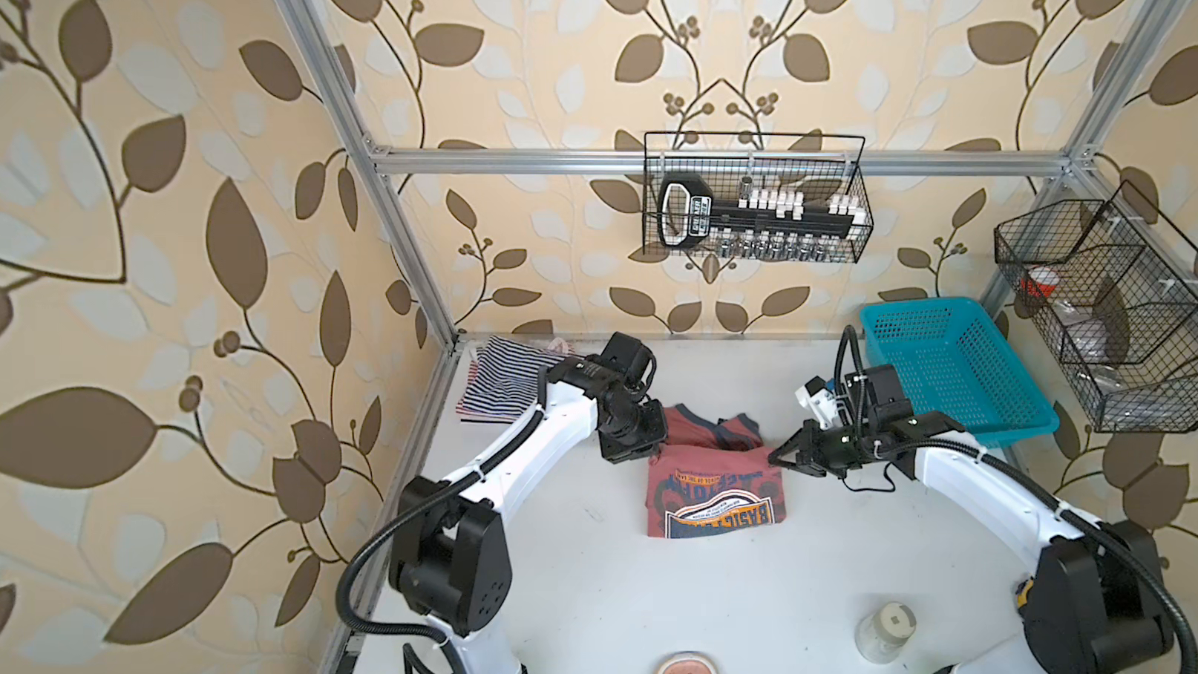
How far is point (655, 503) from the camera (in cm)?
88.8
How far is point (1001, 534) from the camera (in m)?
0.528
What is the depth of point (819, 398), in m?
0.816
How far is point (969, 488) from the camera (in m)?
0.557
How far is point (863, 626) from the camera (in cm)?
81.1
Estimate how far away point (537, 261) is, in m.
1.107
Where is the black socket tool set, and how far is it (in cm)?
(761, 223), 84.5 cm
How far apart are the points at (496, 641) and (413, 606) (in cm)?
11.8
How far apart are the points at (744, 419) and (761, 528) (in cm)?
24.1
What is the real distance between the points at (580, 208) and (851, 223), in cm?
48.8
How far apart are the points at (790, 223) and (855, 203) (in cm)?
10.0
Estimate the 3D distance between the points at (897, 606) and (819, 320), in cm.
66.2
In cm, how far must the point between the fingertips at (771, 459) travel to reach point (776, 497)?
7.1
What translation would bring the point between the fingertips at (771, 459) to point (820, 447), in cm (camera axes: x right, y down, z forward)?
5.3, -2.6, -8.8
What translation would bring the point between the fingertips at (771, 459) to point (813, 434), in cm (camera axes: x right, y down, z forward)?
4.4, -4.5, -8.7
